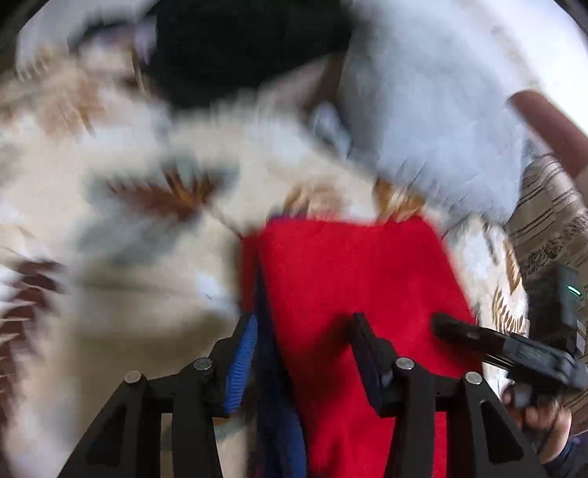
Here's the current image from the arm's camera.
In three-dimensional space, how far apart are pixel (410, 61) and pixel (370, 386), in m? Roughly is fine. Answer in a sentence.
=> Pixel (370, 386) lies at a distance from pixel (410, 61) of about 0.39 m.
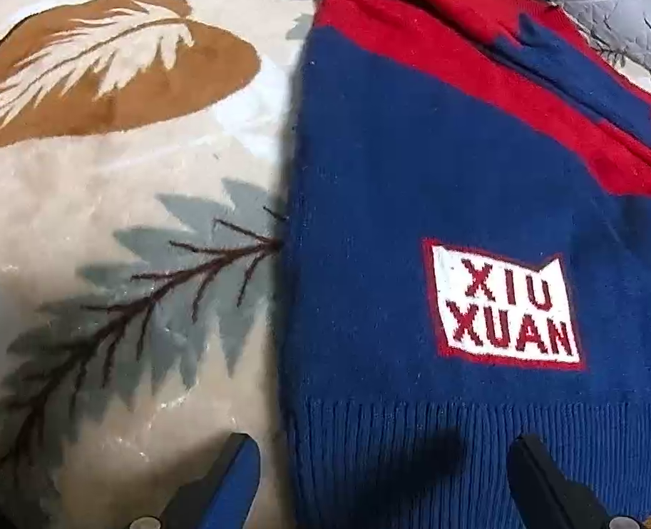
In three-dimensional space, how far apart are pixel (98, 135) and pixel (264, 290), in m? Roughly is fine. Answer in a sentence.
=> Pixel (264, 290) lies at a distance from pixel (98, 135) of about 0.08 m.
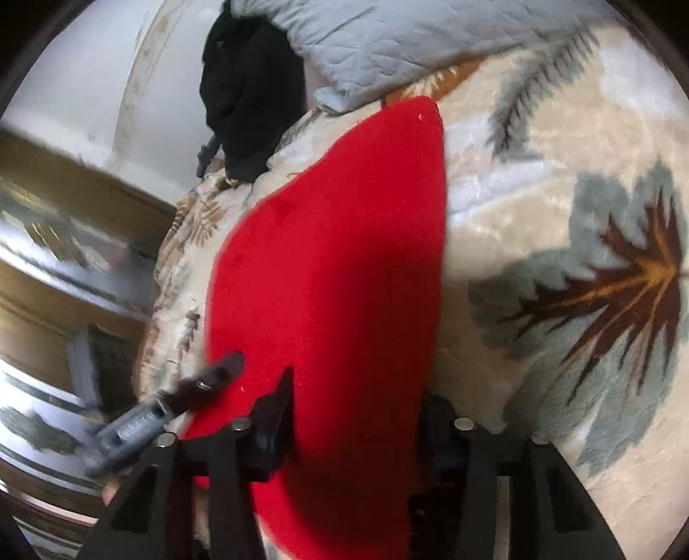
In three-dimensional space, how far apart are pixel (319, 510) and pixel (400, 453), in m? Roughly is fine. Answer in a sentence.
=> Pixel (400, 453) lies at a distance from pixel (319, 510) of about 0.04 m.
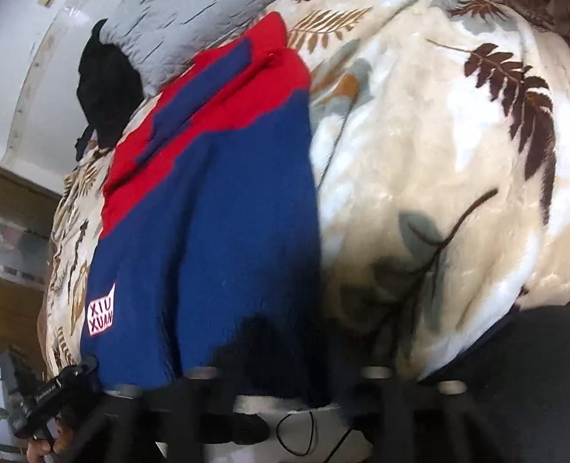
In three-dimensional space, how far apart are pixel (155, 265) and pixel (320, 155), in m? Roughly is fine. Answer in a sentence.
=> Pixel (320, 155) lies at a distance from pixel (155, 265) of about 0.17 m.
